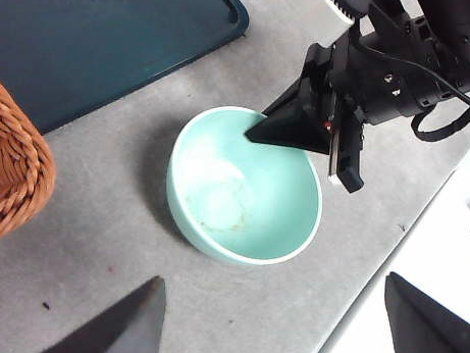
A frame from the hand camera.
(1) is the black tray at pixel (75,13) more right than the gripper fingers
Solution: no
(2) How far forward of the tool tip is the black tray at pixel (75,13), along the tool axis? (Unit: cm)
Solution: 29.1 cm from the fingertips.
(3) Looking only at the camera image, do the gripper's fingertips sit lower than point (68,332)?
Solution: No.
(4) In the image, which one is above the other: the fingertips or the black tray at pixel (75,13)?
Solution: In the image, the black tray at pixel (75,13) is above the fingertips.
